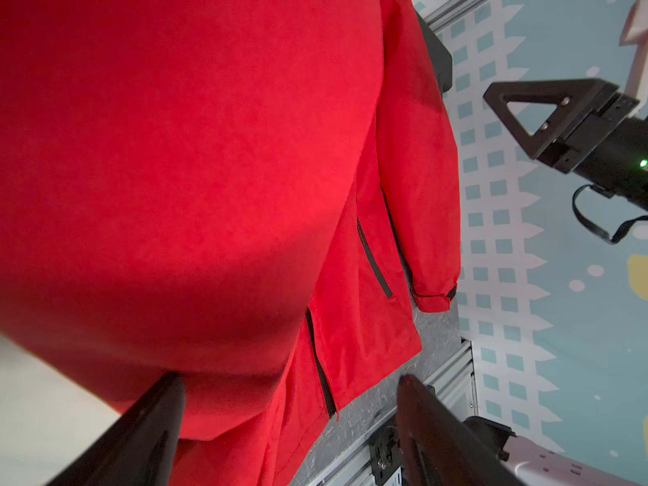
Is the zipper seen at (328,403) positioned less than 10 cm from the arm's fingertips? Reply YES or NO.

NO

